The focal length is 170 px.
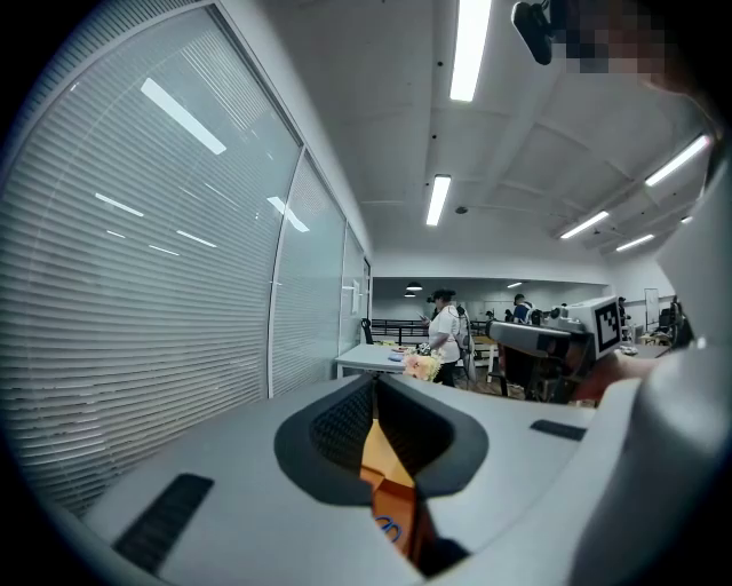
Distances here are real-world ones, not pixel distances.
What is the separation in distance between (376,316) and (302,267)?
4467 millimetres

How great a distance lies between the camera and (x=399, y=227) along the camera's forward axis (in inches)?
157.89

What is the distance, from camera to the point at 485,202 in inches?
123.05

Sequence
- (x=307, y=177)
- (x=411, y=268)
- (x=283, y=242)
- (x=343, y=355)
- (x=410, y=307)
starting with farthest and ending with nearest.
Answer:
(x=410, y=307) → (x=411, y=268) → (x=343, y=355) → (x=307, y=177) → (x=283, y=242)

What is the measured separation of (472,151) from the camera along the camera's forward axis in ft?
6.635

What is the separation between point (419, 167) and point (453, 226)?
6.211 feet

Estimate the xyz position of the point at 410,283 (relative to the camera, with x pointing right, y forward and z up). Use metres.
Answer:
(1.313, 5.361, 0.286)

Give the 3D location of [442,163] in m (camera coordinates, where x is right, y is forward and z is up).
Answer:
(1.235, 2.376, 2.176)

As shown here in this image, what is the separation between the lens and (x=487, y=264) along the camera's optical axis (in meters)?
3.568

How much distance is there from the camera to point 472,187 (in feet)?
9.155

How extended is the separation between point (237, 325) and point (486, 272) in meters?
4.461

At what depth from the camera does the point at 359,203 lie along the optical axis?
2674mm

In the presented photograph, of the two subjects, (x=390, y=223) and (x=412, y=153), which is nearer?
(x=412, y=153)

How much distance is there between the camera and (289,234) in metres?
0.980

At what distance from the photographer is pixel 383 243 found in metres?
4.057

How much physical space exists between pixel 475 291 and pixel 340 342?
5332 millimetres

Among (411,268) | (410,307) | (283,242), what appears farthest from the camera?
(410,307)

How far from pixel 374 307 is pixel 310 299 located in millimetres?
4288

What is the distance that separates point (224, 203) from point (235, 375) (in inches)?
28.14

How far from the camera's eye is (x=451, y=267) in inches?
146.86

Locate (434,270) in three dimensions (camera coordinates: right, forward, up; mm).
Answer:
(1501, 3796, 496)

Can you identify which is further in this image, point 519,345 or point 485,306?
point 485,306

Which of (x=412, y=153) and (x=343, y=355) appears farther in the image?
(x=412, y=153)
